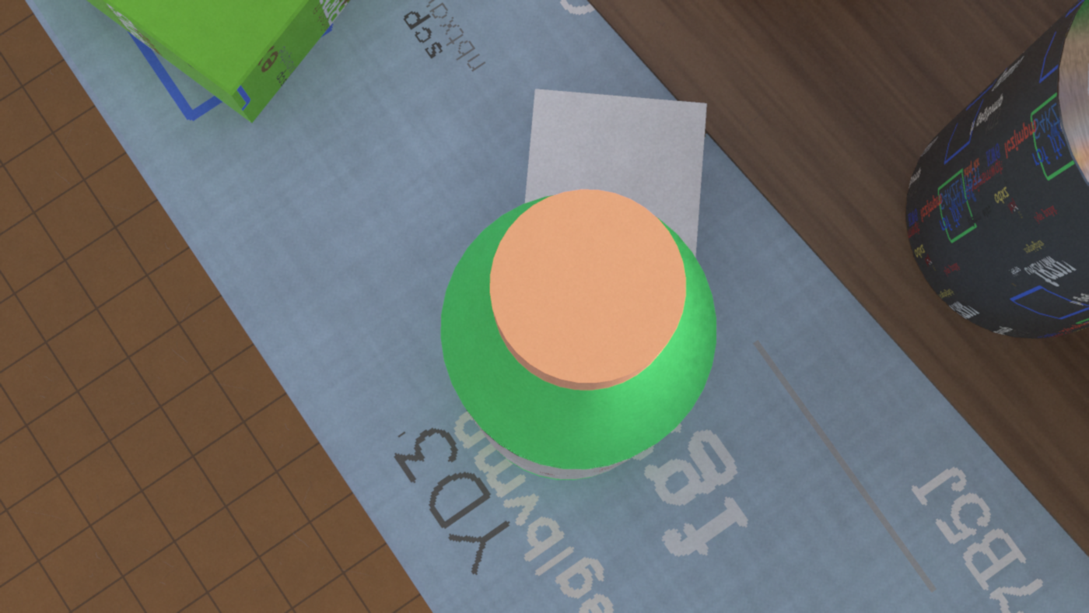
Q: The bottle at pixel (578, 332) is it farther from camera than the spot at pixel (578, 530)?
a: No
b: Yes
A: a
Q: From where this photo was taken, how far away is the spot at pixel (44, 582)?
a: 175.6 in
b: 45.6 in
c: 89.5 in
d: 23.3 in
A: b
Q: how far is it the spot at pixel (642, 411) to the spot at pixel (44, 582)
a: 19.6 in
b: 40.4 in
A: b
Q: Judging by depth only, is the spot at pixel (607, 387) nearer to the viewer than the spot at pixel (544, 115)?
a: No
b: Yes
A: b
